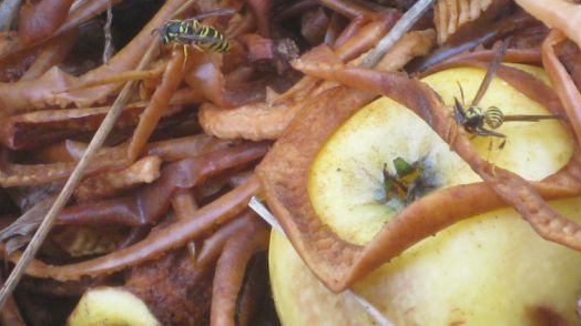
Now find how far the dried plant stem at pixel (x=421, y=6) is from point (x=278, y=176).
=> ~4.8 centimetres
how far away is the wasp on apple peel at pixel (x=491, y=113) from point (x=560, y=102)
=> About 1.5 centimetres apart.
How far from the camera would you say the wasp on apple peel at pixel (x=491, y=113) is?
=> The camera is 25.5 centimetres from the wasp on apple peel at pixel (x=491, y=113).
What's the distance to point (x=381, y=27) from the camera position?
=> I'd say 29.2 centimetres.
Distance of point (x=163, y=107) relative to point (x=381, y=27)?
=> Straight line: 5.0 centimetres.
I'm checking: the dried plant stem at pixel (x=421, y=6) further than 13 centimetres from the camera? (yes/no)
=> yes
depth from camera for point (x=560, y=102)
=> Point (x=560, y=102) sits about 26.1 centimetres away.
